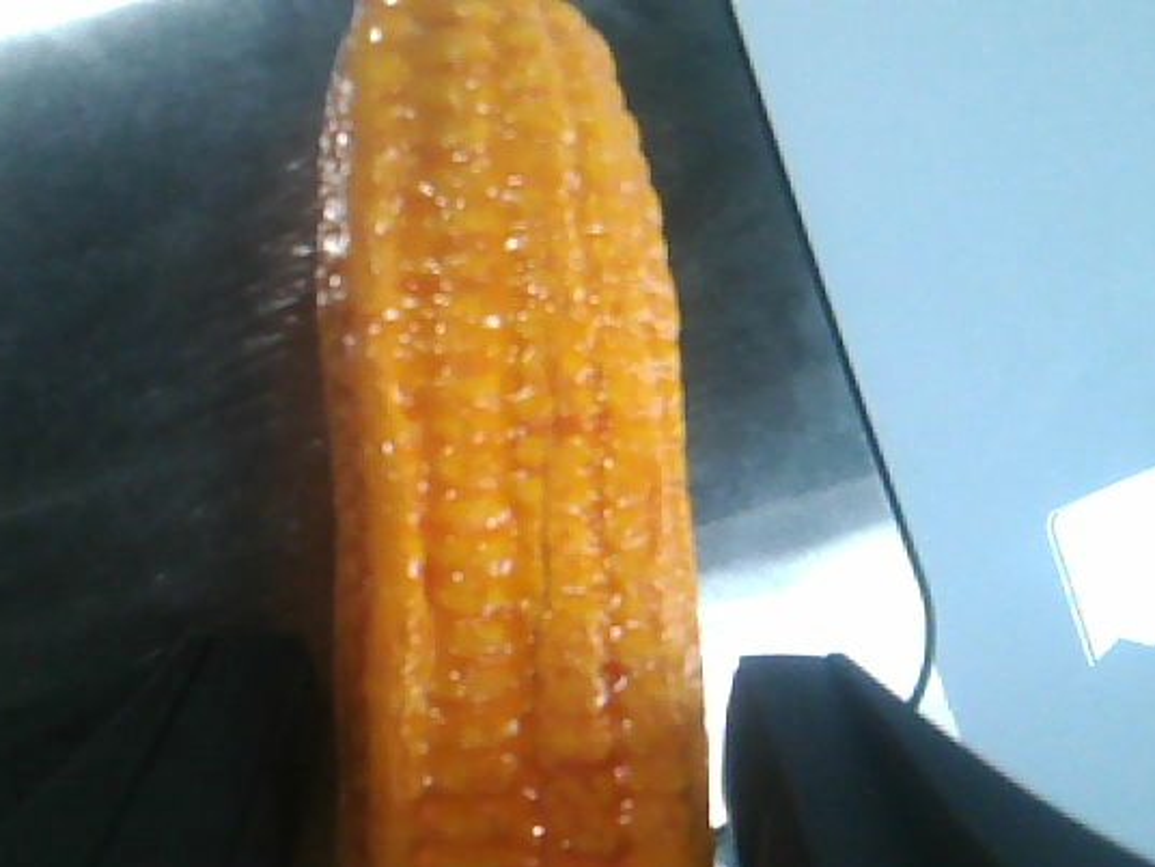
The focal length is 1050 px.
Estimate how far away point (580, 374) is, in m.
0.108
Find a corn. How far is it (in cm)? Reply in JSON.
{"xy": [526, 840], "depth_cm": 10.0}
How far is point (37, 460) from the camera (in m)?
0.125
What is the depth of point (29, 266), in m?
0.127
